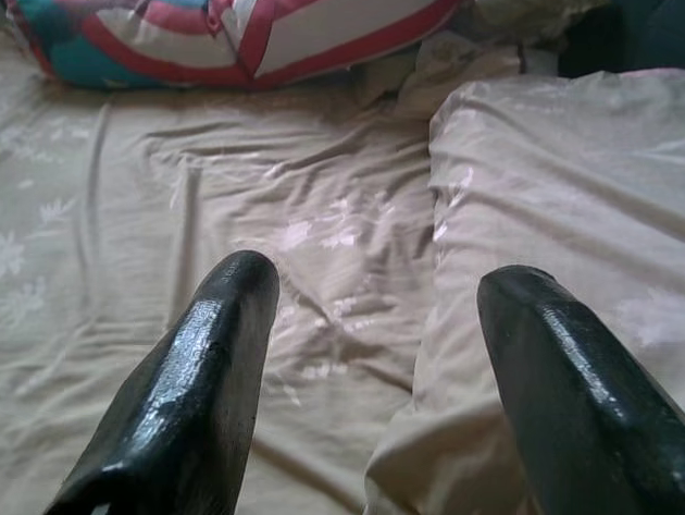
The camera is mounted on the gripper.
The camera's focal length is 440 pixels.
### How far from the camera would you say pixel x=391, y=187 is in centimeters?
65.0 cm

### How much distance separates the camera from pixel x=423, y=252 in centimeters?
55.4 cm

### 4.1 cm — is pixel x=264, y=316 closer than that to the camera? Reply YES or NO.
NO

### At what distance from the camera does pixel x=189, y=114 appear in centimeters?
81.3 cm

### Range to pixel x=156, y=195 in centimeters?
65.1 cm

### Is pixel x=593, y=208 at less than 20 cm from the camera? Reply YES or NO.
NO

